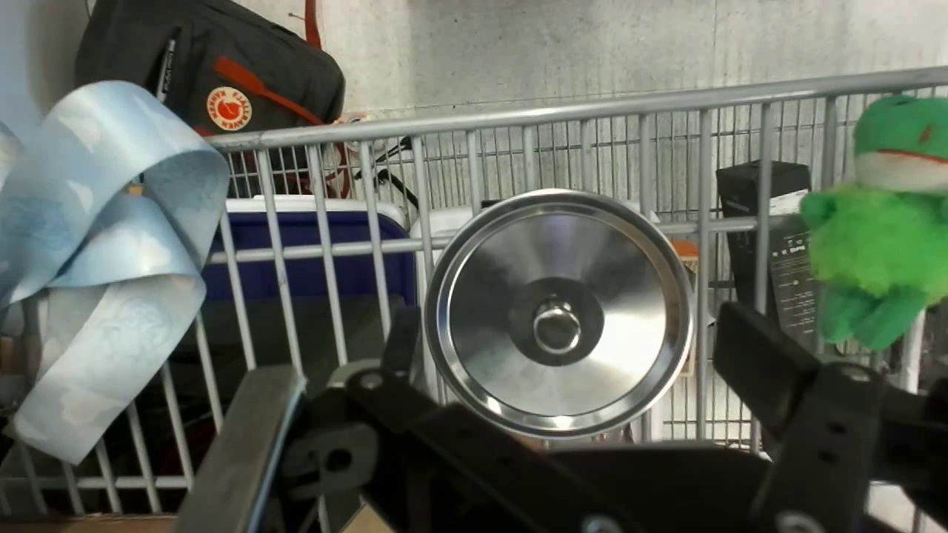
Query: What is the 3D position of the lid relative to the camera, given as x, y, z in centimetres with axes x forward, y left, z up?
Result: [19.2, -3.0, -1.4]
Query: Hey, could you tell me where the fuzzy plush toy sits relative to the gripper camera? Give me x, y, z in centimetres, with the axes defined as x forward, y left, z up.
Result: [15.6, -11.6, 1.4]
